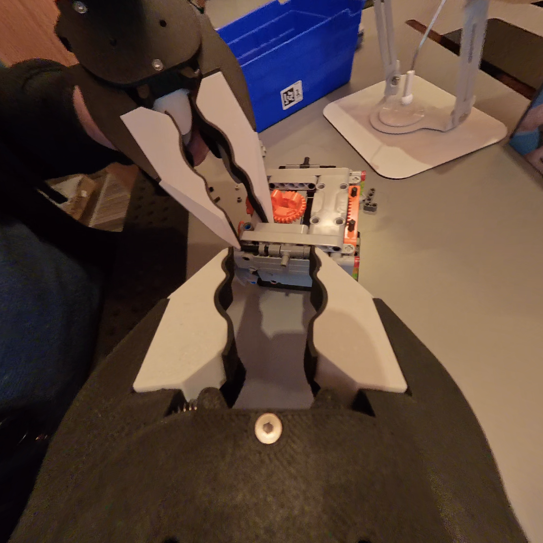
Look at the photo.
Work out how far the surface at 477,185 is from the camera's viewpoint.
Approx. 26.3 centimetres

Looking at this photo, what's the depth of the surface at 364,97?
Approx. 39.0 centimetres

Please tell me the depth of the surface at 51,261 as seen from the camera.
Approx. 21.6 centimetres

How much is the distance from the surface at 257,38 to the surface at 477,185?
Approx. 50.4 centimetres

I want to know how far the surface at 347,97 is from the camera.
Approx. 40.2 centimetres

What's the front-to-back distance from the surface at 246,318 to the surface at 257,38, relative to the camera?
Approx. 21.9 centimetres

